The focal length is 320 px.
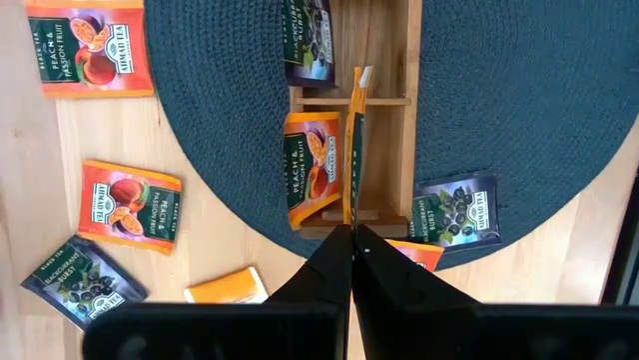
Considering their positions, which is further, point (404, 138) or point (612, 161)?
point (612, 161)

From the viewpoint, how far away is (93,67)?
235 mm

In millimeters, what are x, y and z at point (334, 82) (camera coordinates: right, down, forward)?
(9, -72, 231)

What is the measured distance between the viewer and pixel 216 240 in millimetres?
267

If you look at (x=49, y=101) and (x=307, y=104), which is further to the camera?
(x=49, y=101)

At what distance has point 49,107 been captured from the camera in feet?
0.789

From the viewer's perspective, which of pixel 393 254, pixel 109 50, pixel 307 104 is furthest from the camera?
pixel 109 50

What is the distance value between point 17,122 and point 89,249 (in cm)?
11.0

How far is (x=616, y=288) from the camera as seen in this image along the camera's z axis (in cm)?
29.2

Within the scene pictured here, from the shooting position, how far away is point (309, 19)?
19.5 centimetres

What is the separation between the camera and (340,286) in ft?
0.213

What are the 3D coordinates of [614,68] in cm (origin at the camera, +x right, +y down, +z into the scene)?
(22.7, -8.9, 24.9)

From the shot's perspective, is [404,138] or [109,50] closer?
[404,138]

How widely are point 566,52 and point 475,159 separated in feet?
0.343

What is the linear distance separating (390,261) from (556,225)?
273 mm

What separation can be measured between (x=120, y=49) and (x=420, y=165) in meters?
0.243

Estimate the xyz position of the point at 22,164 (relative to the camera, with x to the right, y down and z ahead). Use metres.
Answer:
(-0.233, -0.015, 0.249)

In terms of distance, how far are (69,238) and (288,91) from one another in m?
0.214

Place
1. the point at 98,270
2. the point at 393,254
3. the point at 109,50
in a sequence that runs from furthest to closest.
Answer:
the point at 98,270 > the point at 109,50 > the point at 393,254

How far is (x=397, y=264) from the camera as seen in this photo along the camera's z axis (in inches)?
2.97

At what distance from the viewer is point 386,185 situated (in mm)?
240

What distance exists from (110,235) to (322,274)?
0.259 metres

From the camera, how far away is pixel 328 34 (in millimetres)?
218
